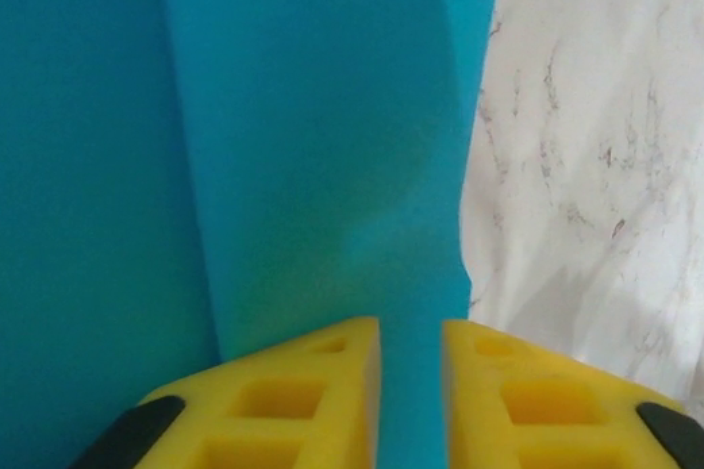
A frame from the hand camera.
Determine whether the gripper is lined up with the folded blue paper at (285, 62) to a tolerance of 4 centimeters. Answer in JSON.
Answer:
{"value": false}
